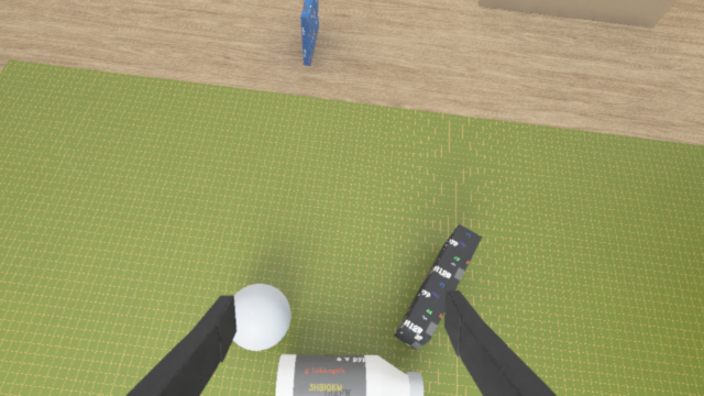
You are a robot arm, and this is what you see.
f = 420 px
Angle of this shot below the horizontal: 63 deg
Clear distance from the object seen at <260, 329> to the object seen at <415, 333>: 11.3 centimeters
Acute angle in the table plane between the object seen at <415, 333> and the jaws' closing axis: 57 deg
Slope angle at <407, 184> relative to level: 0 deg
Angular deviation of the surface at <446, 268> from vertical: 90 deg
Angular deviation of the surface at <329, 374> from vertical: 70 deg
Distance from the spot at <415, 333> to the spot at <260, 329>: 15.1 centimeters
